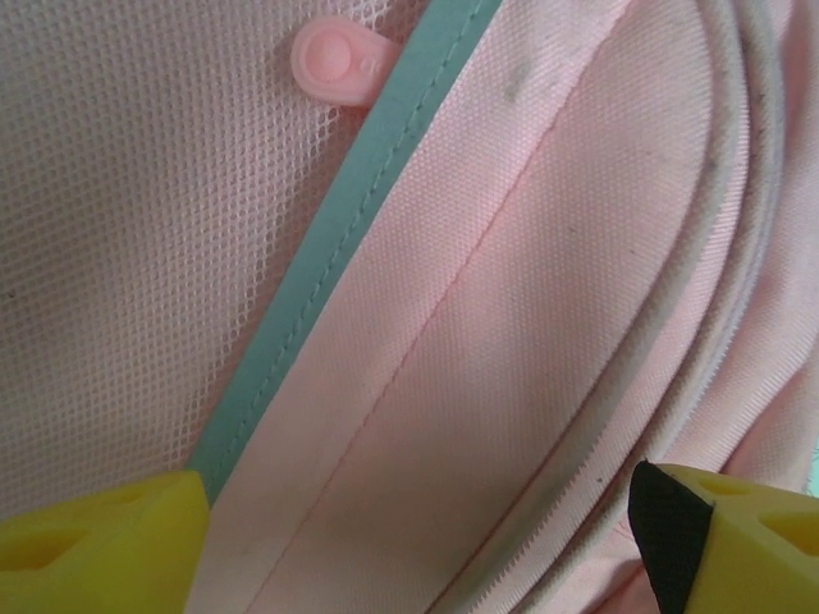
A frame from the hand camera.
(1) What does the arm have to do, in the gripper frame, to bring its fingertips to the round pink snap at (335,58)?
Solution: left: 0.015m, up: 0.073m, forward: 0.025m
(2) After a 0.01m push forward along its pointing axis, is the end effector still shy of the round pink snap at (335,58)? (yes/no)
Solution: yes
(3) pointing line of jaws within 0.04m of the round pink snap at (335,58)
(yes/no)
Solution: no
